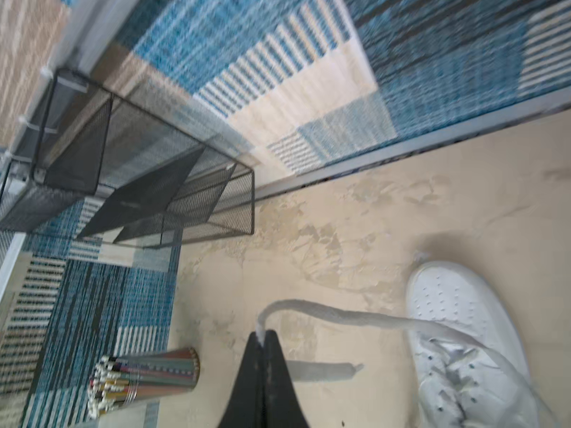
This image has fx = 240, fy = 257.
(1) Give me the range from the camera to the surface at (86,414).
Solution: The camera is 49.6 cm from the surface at (86,414).
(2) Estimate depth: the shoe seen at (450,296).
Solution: About 27.4 cm from the camera.
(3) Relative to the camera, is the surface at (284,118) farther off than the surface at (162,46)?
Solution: Yes.
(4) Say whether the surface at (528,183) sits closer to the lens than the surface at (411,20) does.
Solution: No.
